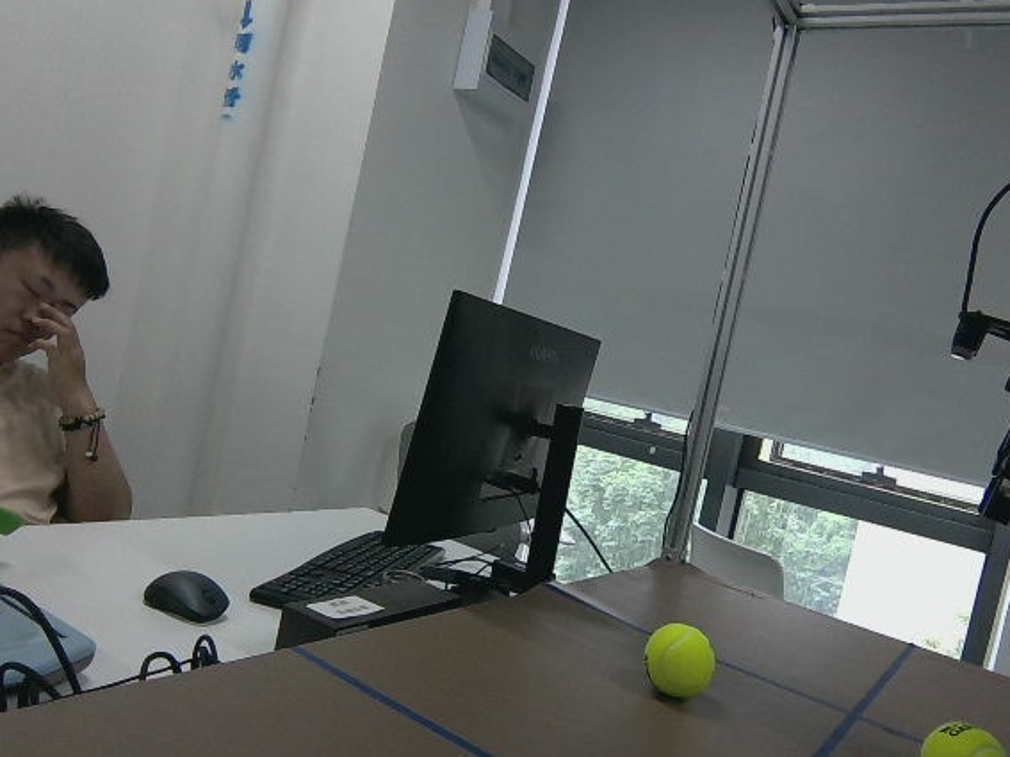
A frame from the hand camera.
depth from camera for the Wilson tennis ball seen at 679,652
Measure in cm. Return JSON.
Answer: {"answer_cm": 77.5}
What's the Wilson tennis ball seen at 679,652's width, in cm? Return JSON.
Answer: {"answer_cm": 6.6}
